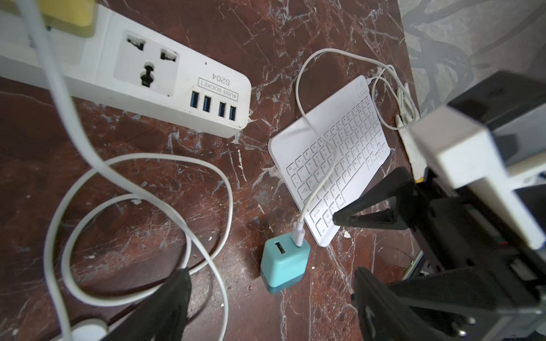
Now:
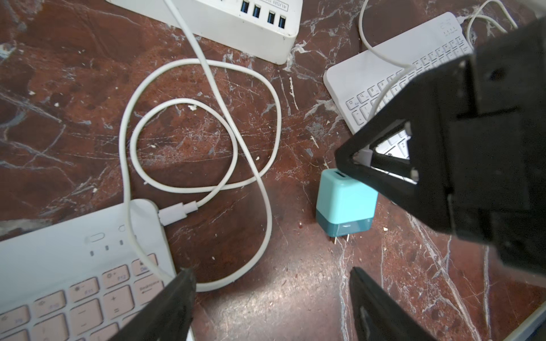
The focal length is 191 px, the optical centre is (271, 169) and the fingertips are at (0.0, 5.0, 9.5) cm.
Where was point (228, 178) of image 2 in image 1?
[186, 265]
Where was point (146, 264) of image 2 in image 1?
out of view
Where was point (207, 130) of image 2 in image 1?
[156, 223]
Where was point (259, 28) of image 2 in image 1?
[210, 122]
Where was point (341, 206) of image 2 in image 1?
[278, 275]
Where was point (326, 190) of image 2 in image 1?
[268, 263]
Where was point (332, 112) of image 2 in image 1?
[275, 178]
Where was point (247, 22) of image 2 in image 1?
[198, 117]
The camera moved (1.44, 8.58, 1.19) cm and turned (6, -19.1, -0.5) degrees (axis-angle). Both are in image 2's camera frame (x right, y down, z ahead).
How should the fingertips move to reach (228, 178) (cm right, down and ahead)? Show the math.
Match in image 1: (186, 265)
Lens distortion: small
Without the rotation = (186, 265) rotated by (-6, 19.1, 0.5) degrees = (251, 281)
Shift in y = 281 - 178 = 103 px
Pixels from centre = 281 - 169 = 112 px
Depth = (focal length * move down - pixels from centre * move ahead) / shift = (191 * 8.58 - 112 * 1.19) / 103 = (1638.78 - 133.28) / 103 = 1505.5 / 103 = 14.6 cm
Right of the camera = (x - centre x) * depth / focal length = (228 - 271) * 14.6 / 191 = -3.3 cm
Down from the camera = (y - centre y) * depth / focal length = (178 - 169) * 14.6 / 191 = 0.7 cm
From the fingertips = (right, down, depth) - fingertips = (-3.3, 0.7, 14.6) - (0.0, 5.0, 9.5) = (-3.3, -4.3, 5.1) cm
If I closed now, would that point be between the fingertips? no
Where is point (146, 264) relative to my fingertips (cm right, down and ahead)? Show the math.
Match in image 1: out of view, so can't triangulate
Estimated depth: about 12.5 cm
Right of the camera: about -8.2 cm
Down from the camera: about 5.8 cm
From the fingertips = (right, down, depth) - fingertips = (-8.2, 5.8, 12.5) - (0.0, 5.0, 9.5) = (-8.2, 0.8, 3.0) cm
If I closed now, would that point be between the fingertips? no
